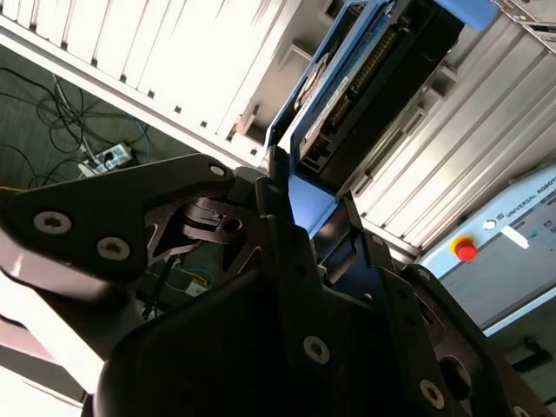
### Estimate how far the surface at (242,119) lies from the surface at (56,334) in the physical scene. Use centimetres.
Around 42.7 cm.

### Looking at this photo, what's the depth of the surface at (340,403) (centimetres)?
Around 6.6 cm.

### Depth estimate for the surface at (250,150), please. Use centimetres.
Around 50.0 cm.

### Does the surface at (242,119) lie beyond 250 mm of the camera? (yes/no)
Yes.

